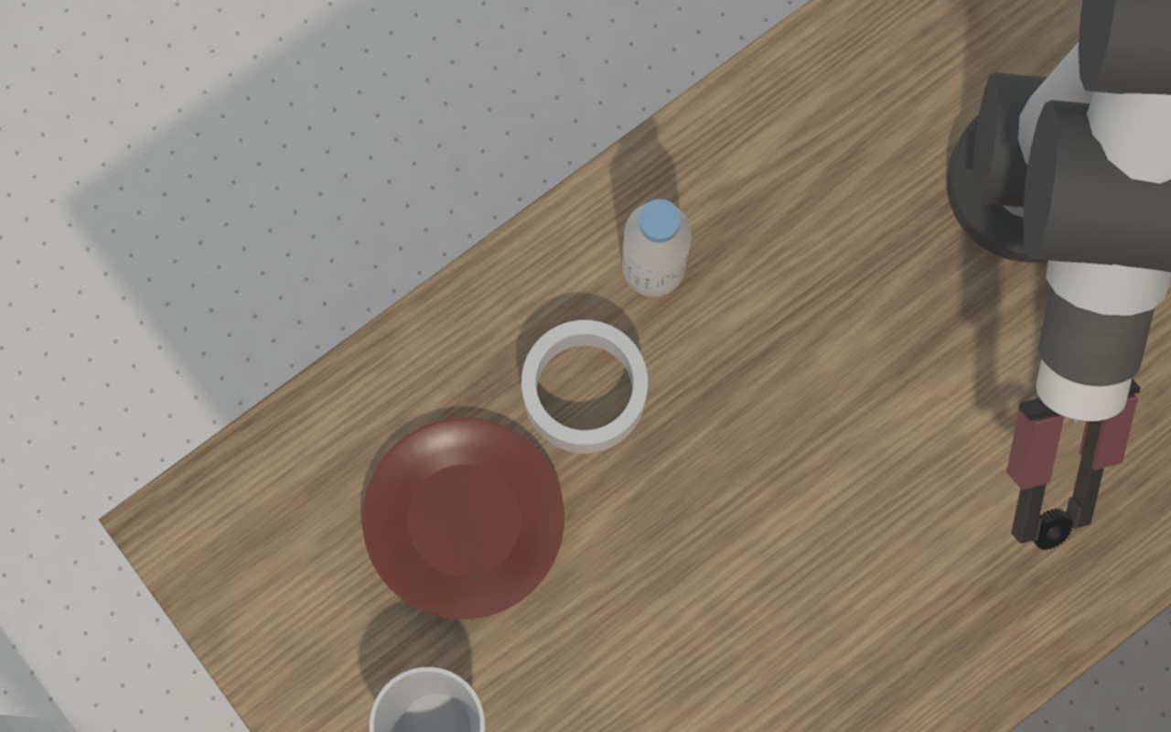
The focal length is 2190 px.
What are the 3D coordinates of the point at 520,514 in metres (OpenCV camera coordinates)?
(-0.051, 0.117, 1.716)

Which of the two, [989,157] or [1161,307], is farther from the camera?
[1161,307]

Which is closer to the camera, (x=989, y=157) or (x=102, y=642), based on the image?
(x=989, y=157)

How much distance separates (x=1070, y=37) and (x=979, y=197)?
8.61 inches

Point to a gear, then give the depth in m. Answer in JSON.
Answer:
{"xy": [1057, 527], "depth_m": 1.536}

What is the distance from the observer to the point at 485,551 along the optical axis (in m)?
1.711

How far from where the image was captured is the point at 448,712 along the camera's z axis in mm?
1688

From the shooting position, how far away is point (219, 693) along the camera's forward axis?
97.72 inches

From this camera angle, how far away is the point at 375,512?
170.4 cm

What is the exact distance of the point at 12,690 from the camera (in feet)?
8.146

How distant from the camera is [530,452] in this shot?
67.34 inches

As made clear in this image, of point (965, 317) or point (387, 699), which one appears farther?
point (965, 317)

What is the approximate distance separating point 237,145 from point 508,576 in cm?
105.5

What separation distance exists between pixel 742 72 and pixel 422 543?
46.3 cm

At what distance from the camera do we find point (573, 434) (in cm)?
168.3

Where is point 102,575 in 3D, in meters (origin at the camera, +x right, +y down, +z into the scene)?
(-0.554, 0.240, 2.506)

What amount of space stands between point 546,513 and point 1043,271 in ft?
1.458

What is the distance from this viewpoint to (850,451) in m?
1.729
